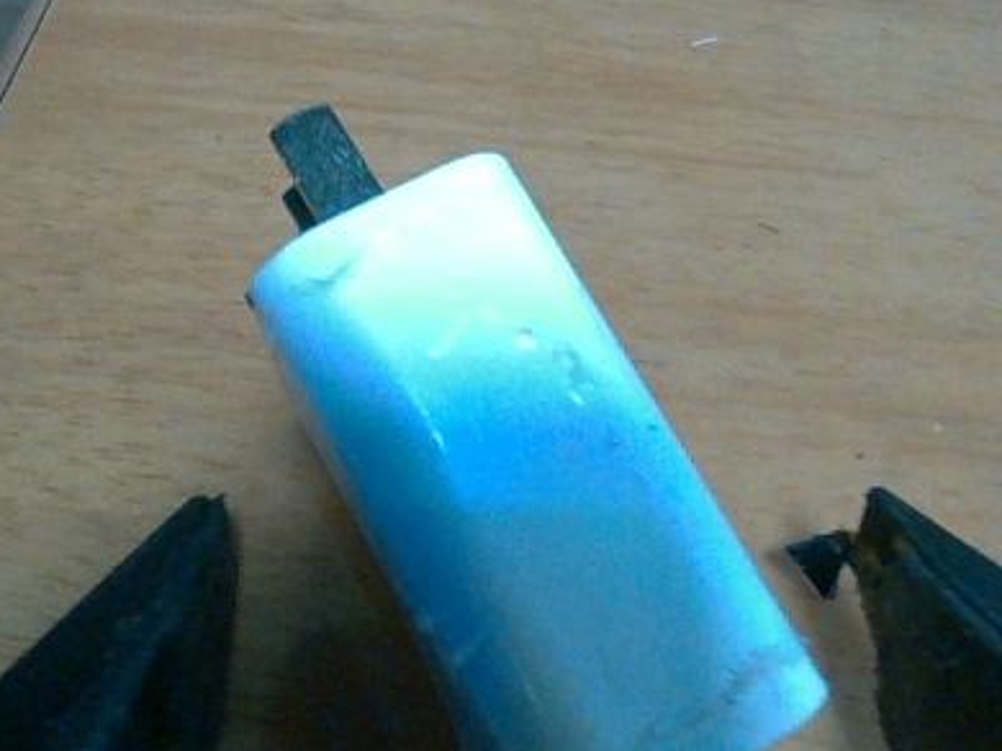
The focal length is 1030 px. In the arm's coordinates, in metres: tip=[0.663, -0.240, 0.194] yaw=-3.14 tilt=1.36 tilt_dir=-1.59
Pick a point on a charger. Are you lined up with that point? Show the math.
Charger: at (509, 477)
Going straight down, the gripper lands at: (532, 519)
Error right in the picture ≈ -0.006 m
Error up in the picture ≈ -0.010 m (measured parallel to the ground, though from here the point appears above the landing spot)
Picture right, in the arm's axes = (cos(yaw), sin(yaw)) = (cos(-3.14), sin(-3.14)) = (-1.000, -0.002)
Picture up, in the arm's axes = (-sin(yaw), cos(yaw)) = (0.002, -1.000)
Move = error right × picture right + error up × picture up = -0.006 × (-1.000, -0.002) + (-0.010) × (0.002, -1.000) = (0.006, 0.010) m
Target = tip + move = (0.663, -0.240) + (0.006, 0.010) = (0.669, -0.230) m
Length of the move = √(0.006² + 0.010²) = 0.012 m
Lined up (within 0.02 m)? 0.012 < 0.02, so yes
